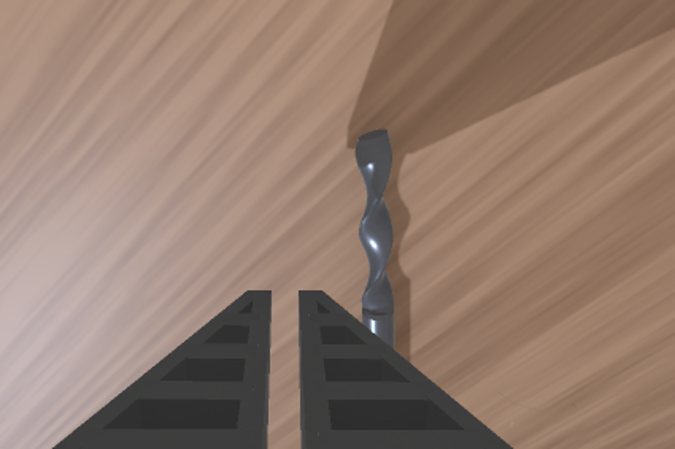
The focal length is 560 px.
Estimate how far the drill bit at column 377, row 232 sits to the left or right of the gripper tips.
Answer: 0.021m right
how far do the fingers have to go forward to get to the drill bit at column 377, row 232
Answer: 0.019m
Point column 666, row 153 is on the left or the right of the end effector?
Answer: Right
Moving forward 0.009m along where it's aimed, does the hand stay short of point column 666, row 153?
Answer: Yes
